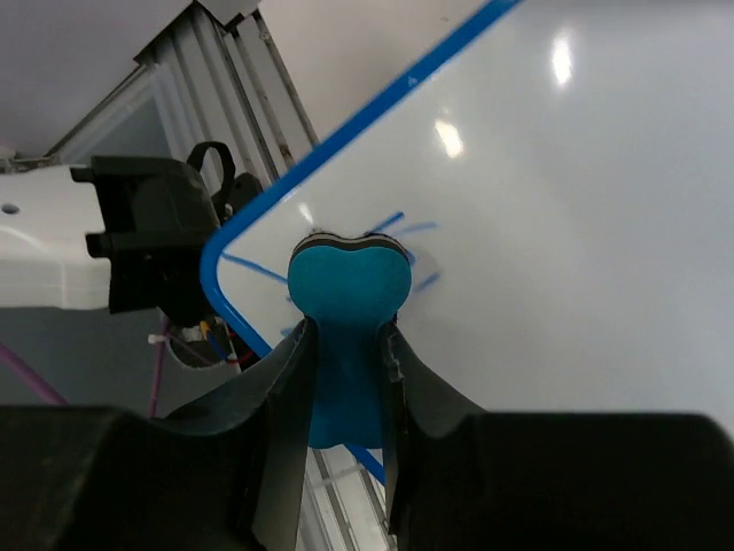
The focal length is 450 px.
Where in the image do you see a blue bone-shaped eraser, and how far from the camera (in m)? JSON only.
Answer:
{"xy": [345, 281], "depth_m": 0.134}

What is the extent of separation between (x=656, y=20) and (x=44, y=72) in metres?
0.561

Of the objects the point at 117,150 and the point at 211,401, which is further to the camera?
the point at 117,150

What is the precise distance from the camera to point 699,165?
0.464ft

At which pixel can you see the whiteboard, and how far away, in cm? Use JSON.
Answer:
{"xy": [574, 230], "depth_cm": 15.0}

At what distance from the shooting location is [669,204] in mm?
146

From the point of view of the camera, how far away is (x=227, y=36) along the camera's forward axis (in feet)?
1.564

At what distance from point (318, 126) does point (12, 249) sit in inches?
9.59

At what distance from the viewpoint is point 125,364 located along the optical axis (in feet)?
1.391

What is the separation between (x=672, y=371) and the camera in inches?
6.44

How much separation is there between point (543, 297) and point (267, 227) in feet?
0.325

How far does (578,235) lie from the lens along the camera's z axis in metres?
0.151

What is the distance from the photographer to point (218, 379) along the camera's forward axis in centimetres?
37.2

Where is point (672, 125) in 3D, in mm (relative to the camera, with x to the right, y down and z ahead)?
(95, -49, 139)

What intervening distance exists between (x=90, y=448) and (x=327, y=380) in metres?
0.115

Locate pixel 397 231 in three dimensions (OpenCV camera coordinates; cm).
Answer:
(1.0, -1.7, 15.3)

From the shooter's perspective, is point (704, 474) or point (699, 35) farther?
point (699, 35)

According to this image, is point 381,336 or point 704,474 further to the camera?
point 381,336

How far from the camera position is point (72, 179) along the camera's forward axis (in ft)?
0.759
